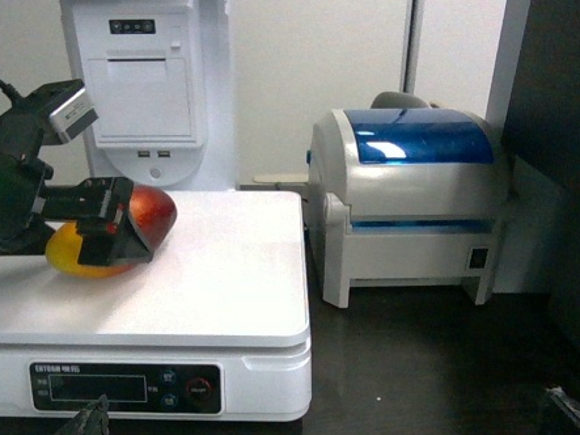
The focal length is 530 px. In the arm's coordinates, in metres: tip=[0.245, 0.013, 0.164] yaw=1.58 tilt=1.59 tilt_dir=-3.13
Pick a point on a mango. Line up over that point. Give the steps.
Mango: at (152, 212)
Where the gripper would land: below the image
Gap right in the image ≈ -0.107 m
Gap up in the image ≈ 0.322 m
Image right, in the arm's axes = (cos(yaw), sin(yaw)) = (cos(1.58), sin(1.58)) = (-0.009, 1.000)
Image up, in the arm's axes = (-sin(yaw), cos(yaw)) = (-1.000, -0.009)
Move = gap right × image right + gap up × image up = -0.107 × (-0.009, 1.000) + 0.322 × (-1.000, -0.009) = (-0.321, -0.110) m
Goal = tip + move = (0.245, 0.013) + (-0.321, -0.110) = (-0.076, -0.097) m
Distance to move = √((-0.321)² + (-0.110)²) = 0.339 m
Lined up before moving (within 0.02 m)? 0.339 ≥ 0.02, so no
